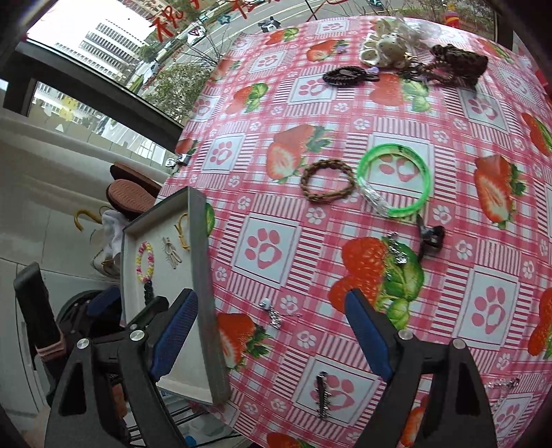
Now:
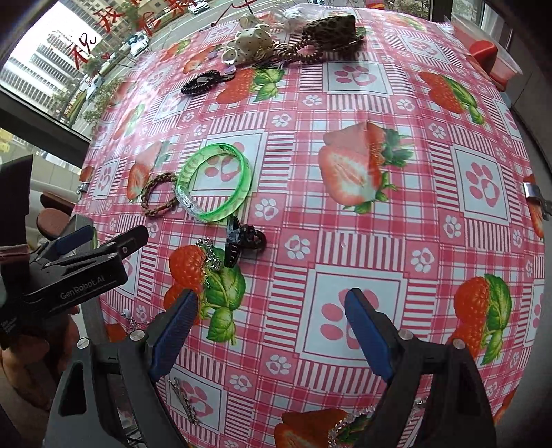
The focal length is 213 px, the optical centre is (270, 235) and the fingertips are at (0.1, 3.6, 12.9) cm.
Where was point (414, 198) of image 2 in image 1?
[526, 223]
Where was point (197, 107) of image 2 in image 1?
[348, 100]
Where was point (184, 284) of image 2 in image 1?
[360, 275]
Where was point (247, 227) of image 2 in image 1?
[440, 229]
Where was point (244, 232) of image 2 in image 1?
[439, 233]
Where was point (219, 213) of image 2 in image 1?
[408, 211]
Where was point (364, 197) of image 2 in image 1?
[502, 217]
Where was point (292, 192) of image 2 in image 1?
[459, 203]
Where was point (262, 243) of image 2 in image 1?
[442, 243]
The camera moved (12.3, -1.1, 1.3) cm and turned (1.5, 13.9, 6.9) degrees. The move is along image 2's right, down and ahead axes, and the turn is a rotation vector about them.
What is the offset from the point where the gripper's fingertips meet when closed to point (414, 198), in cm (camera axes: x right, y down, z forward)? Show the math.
Same point in image 1: (526, 223)
Lens distortion: too large to triangulate
Depth ≈ 13.9 cm
Right of the camera ≈ 11.5 cm
Down from the camera ≈ -2.9 cm
From the fingertips = (right, down, depth) - fingertips = (11.5, -2.9, 13.9) - (0.1, 3.6, 12.9) = (11.4, -6.5, 1.0) cm
Between the fingers? no
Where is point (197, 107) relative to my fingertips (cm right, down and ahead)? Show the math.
Same point in image 1: (348, 100)
Lens distortion: too large to triangulate
Depth ≈ 23.4 cm
Right of the camera ≈ -9.7 cm
Down from the camera ≈ -17.0 cm
From the fingertips = (right, down, depth) - fingertips = (-9.7, -17.0, 23.4) - (0.1, 3.6, 12.9) = (-9.8, -20.6, 10.5) cm
Between the fingers? no
